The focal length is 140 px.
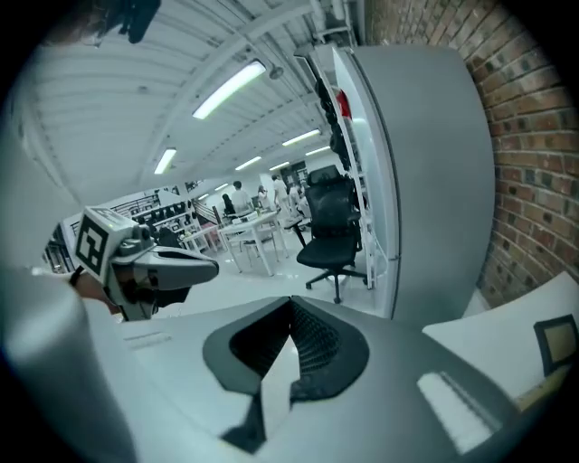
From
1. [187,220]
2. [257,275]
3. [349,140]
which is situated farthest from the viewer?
[187,220]

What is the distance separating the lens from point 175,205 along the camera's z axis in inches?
141.97

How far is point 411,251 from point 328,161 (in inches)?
185.52

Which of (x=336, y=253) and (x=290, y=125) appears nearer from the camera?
(x=336, y=253)

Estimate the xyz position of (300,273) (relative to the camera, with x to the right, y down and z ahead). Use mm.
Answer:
(131, 568, 1728)

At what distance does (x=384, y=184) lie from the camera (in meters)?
0.40

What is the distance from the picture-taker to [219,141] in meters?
3.02

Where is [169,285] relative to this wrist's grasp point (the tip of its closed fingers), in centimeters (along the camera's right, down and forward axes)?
(-12.7, 0.8, 0.9)

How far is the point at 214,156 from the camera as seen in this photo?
11.488 ft

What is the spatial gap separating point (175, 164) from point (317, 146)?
14.701 feet

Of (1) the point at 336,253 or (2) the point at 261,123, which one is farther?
(2) the point at 261,123

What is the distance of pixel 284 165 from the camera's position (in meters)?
4.51

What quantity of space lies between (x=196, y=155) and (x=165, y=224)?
234.7 centimetres

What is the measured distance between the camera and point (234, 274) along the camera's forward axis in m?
2.19

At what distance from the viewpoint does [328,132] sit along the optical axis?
3.95 m

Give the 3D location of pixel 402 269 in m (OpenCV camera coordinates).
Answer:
(0.473, 0.170, 0.473)

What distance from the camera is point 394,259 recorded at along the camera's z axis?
1.536ft

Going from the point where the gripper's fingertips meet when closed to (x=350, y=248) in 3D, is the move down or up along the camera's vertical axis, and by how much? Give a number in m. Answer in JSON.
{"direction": "down", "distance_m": 0.099}

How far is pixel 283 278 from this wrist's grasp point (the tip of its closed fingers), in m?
1.74

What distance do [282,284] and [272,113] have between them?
3.42 meters

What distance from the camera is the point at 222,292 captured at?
1.76m

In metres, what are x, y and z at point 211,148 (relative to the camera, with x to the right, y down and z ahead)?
(-2.252, -2.308, 3.208)

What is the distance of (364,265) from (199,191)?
5752mm

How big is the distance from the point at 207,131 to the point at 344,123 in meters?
3.13

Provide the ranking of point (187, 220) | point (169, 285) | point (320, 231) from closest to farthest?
1. point (169, 285)
2. point (320, 231)
3. point (187, 220)

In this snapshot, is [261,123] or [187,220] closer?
[261,123]

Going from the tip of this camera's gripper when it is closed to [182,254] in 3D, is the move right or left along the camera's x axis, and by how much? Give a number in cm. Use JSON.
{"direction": "left", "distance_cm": 14.3}
